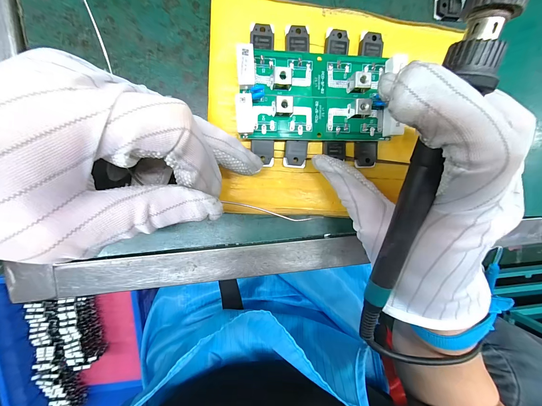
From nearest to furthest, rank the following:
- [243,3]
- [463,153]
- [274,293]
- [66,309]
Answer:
1. [463,153]
2. [243,3]
3. [274,293]
4. [66,309]

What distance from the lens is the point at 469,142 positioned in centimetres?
8.6

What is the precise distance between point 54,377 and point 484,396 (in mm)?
1189

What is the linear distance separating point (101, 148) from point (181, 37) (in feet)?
0.395

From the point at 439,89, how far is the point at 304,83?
8.1cm

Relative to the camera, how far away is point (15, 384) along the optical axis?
0.743 metres

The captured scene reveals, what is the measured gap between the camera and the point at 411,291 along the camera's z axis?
0.475ft

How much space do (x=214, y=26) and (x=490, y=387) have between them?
1.276ft

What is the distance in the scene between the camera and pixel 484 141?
0.275 feet

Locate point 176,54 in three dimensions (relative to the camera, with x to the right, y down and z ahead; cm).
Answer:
(-6.5, -10.1, 15.7)

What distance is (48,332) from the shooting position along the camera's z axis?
76.9 cm

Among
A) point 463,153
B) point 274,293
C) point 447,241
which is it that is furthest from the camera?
point 274,293

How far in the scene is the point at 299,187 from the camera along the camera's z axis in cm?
16.5

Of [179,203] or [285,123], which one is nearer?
[179,203]

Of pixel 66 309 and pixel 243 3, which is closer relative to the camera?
pixel 243 3

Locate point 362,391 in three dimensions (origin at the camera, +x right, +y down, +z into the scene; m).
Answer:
(0.061, 0.125, 0.153)

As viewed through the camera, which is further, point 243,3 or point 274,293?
point 274,293

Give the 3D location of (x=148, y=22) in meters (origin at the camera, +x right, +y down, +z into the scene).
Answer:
(-0.081, -0.120, 0.153)

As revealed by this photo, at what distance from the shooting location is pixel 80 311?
0.793 metres

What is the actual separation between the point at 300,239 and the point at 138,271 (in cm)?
12.2

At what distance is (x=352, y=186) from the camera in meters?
0.143

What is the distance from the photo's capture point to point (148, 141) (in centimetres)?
8.5

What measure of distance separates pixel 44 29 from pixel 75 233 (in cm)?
15.0
